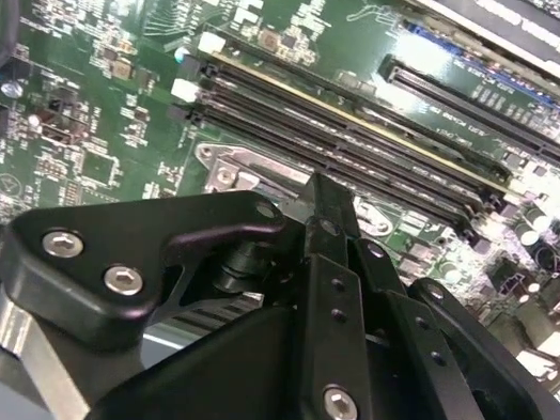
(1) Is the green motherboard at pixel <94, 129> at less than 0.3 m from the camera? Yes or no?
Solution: yes
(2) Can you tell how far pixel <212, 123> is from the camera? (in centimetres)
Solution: 19.0 cm
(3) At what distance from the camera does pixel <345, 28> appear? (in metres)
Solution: 0.171 m
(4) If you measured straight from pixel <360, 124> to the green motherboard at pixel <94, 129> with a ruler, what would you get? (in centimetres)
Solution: 12.2 cm
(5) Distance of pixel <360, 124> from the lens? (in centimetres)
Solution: 18.4 cm
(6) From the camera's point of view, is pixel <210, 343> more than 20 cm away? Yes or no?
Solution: no
